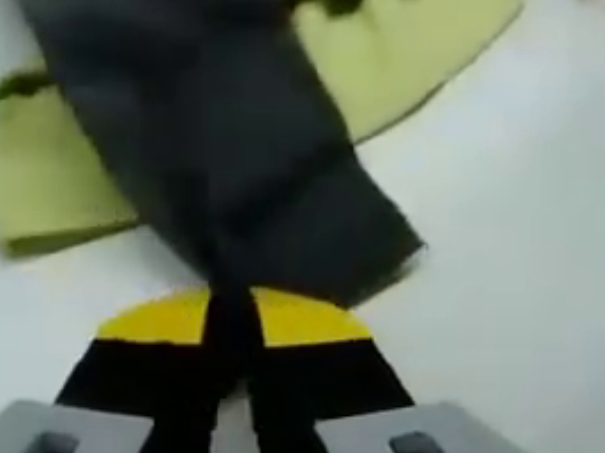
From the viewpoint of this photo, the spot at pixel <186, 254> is 5.1 inches away.
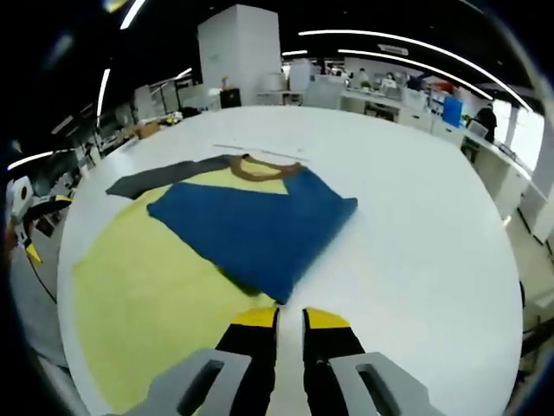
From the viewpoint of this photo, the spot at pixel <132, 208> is 10.0 inches away.
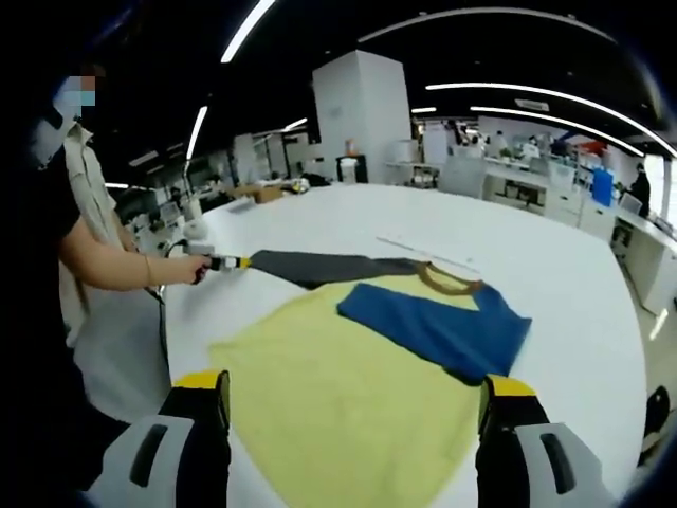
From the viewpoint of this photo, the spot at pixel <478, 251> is 18.9 inches away.
